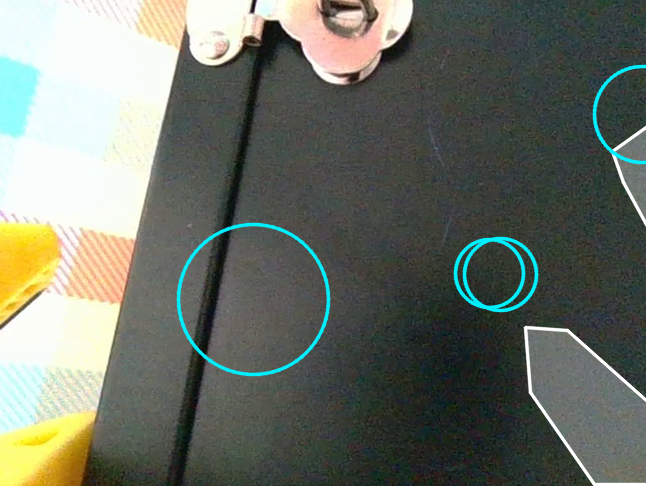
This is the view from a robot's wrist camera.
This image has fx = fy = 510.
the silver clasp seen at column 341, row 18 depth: 0.085m
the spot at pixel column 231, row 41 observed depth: 0.088m
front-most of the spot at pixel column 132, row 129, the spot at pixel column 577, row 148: the spot at pixel column 577, row 148
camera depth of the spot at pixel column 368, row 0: 0.081m
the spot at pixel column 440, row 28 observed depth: 0.086m
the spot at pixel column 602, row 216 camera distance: 0.077m
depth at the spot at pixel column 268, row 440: 0.078m
